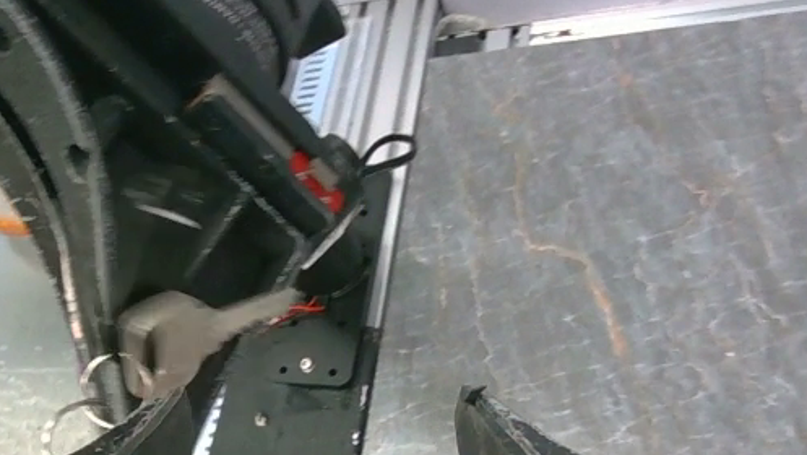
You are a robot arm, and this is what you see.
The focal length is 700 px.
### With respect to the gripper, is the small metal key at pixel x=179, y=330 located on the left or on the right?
Left.

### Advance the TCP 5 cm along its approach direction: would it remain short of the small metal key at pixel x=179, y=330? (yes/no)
No.

